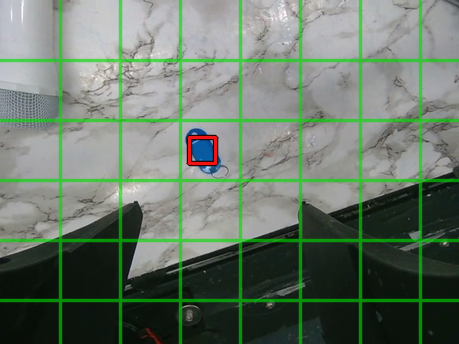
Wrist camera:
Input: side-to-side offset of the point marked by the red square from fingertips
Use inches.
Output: Left 0.9 inches.
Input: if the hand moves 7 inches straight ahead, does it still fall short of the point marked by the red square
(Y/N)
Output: N.
